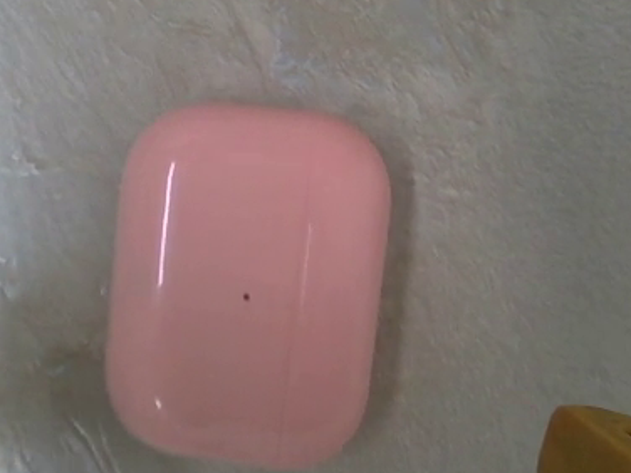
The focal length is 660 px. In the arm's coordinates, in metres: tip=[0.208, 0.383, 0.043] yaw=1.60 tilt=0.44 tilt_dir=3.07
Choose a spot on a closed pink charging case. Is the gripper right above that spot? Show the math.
Closed pink charging case: at (249, 284)
Spot straight below the gripper: (232, 405)
Error right in the image ≈ 0.003 m
Error up in the image ≈ 0.020 m
Image right, in the arm's axes = (cos(yaw), sin(yaw)) = (cos(1.60), sin(1.60)) = (-0.029, 1.000)
Image up, in the arm's axes = (-sin(yaw), cos(yaw)) = (-1.000, -0.029)
Move = error right · image right + error up · image up = 0.003 · (-0.029, 1.000) + 0.020 · (-1.000, -0.029) = (-0.020, 0.002) m
New position = tip + move = (0.208, 0.383) + (-0.020, 0.002) = (0.188, 0.385) m
Length of the move = √((-0.020)² + 0.002²) = 0.02010 m
Lined up (within 0.02 m)? 0.02010 ≥ 0.02, so no
